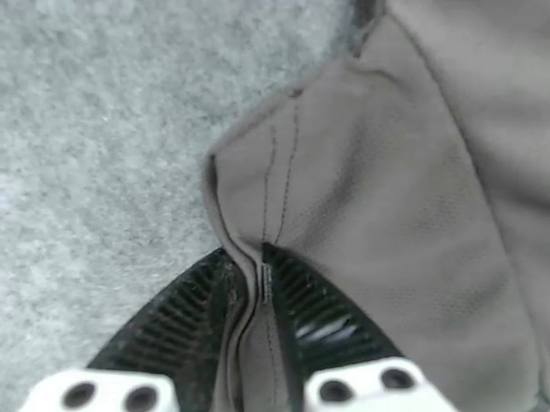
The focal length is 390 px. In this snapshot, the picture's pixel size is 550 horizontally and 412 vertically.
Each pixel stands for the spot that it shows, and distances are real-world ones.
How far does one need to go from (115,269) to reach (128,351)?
0.04m

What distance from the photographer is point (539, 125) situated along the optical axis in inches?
4.05

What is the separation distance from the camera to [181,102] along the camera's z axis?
99 millimetres

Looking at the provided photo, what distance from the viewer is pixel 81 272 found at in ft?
0.40

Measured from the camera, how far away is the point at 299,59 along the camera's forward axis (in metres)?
0.10

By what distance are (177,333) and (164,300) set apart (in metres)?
0.01

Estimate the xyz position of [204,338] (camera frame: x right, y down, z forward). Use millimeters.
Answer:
(-15, 32, 92)

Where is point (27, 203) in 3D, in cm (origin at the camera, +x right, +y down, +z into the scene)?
(-6.8, 0.1, 11.0)

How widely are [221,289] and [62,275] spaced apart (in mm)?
52

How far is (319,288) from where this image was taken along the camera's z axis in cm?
10.4

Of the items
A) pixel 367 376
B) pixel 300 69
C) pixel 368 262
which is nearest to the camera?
pixel 367 376

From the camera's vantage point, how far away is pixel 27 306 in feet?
0.41

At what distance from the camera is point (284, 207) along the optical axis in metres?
0.11

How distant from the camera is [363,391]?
0.07 meters

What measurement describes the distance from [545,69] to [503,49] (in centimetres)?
1.2

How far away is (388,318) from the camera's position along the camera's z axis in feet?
0.43

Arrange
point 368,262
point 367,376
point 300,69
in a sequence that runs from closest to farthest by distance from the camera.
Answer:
point 367,376, point 300,69, point 368,262

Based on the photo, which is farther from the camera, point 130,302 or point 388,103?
point 130,302

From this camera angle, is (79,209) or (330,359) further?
(79,209)

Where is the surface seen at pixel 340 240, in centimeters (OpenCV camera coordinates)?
(2.1, 1.2, 11.8)

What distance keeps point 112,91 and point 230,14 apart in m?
0.04

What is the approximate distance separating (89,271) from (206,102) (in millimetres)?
65
